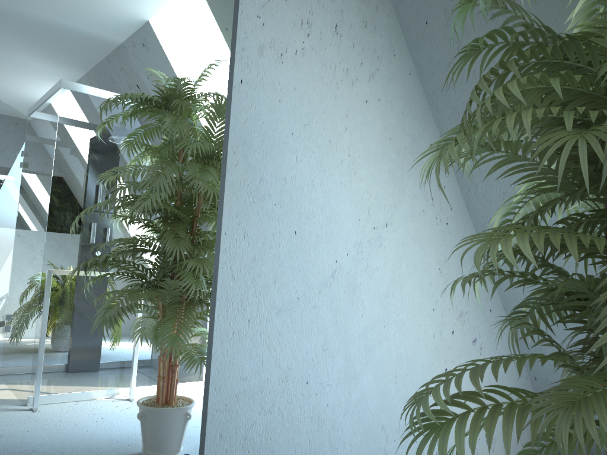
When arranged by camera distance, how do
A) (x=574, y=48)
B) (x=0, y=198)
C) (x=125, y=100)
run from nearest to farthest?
1. (x=574, y=48)
2. (x=0, y=198)
3. (x=125, y=100)

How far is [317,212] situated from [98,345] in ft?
2.76

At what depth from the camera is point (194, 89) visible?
1597mm

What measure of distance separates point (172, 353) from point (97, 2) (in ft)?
3.28

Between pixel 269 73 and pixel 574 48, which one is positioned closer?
pixel 574 48

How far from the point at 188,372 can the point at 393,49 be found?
148 cm

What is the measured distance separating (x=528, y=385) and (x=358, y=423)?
1.24 metres

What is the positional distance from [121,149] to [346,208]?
2.77 feet

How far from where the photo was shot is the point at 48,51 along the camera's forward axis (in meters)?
1.34

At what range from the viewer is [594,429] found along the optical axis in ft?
2.42

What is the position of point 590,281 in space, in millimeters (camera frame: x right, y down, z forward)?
(515, 96, 942)

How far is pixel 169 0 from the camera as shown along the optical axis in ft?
5.09

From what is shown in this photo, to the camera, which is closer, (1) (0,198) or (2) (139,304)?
(1) (0,198)

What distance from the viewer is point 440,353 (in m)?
2.29

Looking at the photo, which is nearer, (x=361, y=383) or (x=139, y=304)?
(x=139, y=304)

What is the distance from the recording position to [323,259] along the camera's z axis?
74.1 inches

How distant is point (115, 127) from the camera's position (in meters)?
1.44

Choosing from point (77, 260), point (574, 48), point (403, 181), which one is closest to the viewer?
point (574, 48)

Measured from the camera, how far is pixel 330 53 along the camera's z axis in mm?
1927

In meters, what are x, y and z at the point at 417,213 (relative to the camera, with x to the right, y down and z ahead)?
(0.48, -0.06, 2.21)

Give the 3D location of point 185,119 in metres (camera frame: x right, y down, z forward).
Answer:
(-0.35, -0.32, 1.58)

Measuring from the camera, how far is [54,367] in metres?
1.33

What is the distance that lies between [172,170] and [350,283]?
2.60 ft
